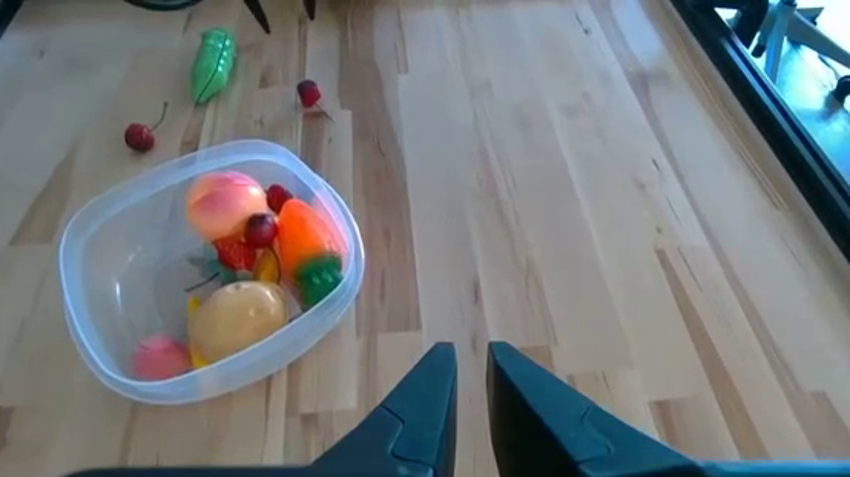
Work out which of the peach-pink ball at <227, 198> and the pink ball at <163, 362> is closer to the camera.
Out of the peach-pink ball at <227, 198> and the pink ball at <163, 362>, closest to the camera is the pink ball.
